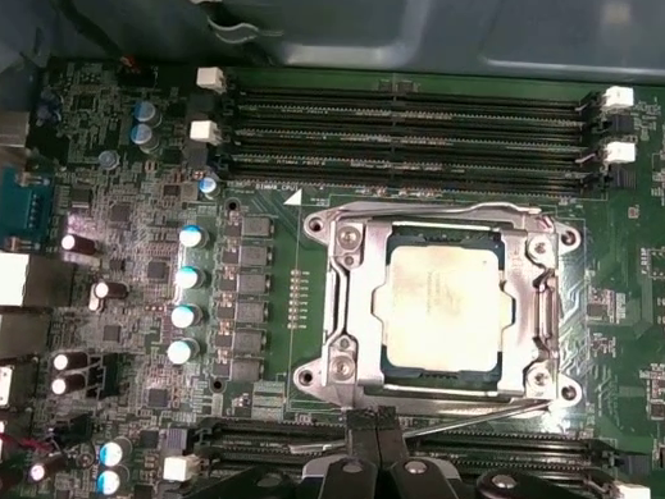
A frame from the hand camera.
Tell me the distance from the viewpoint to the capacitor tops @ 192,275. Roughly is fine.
roughly 18 centimeters
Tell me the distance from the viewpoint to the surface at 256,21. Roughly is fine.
roughly 18 centimeters
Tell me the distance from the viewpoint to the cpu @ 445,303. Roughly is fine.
roughly 18 centimeters
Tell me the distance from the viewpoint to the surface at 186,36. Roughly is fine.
roughly 18 centimeters
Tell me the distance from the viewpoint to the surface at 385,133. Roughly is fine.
roughly 19 centimeters
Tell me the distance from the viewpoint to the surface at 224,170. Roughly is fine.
roughly 18 centimeters
